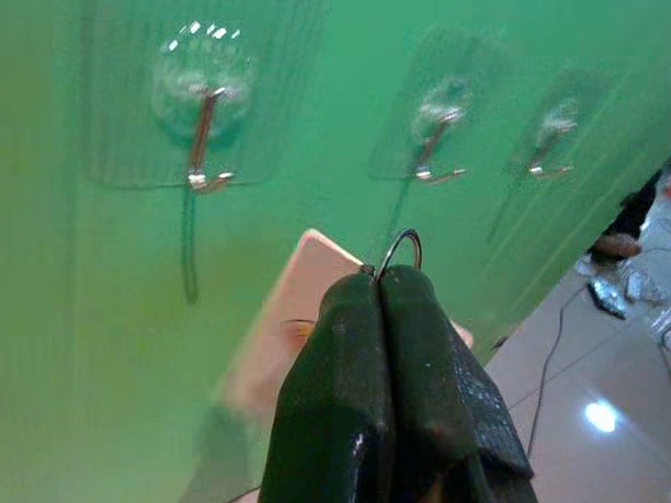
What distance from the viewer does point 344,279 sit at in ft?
0.301

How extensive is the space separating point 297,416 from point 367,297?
0.083 feet

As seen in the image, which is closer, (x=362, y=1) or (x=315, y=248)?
(x=362, y=1)

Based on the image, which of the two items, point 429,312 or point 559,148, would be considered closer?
point 429,312

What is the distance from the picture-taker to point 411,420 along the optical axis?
6.0cm

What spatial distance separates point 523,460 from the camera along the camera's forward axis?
0.199ft

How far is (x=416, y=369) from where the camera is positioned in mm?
65

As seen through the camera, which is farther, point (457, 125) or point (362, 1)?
point (457, 125)

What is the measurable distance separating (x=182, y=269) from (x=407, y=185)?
98 mm

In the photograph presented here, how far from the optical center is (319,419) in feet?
0.195

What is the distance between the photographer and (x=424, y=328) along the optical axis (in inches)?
2.82

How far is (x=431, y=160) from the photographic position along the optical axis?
19.1 centimetres

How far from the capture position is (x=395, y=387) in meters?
0.065

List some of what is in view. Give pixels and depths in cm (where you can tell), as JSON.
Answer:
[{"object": "hooks", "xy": [202, 140], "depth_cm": 12.6}, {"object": "key ring", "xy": [400, 251]}]

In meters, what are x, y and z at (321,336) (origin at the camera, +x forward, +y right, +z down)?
(0.070, -0.002, 0.013)

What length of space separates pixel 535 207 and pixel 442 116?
15.2cm

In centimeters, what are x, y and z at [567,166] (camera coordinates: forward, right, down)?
(28.0, 14.6, -5.4)

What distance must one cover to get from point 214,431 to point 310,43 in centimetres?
19.0
